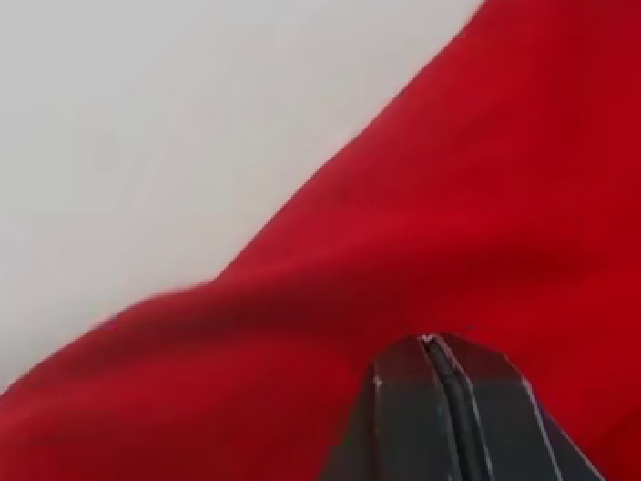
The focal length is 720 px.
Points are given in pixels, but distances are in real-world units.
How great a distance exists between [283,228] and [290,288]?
0.054ft

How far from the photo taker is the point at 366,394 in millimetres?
74

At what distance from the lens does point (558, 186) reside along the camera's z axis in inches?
4.23

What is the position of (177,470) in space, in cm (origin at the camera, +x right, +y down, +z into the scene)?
(-1.7, 2.8, 8.5)

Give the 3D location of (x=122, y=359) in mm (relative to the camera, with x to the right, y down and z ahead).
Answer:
(-25, 15, 93)

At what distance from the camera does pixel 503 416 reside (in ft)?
0.22

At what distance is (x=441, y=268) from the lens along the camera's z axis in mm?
100

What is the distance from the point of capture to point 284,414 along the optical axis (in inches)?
3.53

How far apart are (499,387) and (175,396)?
4.1cm

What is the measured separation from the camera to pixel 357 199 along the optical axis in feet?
0.35

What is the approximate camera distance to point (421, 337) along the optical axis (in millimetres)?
81

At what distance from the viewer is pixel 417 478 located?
0.201 feet

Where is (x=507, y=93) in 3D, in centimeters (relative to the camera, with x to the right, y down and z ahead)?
(3.0, -2.3, 11.4)

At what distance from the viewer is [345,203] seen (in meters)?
0.11

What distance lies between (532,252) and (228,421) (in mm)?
49

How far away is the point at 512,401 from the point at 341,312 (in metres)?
0.03

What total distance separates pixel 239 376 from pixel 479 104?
5.7cm
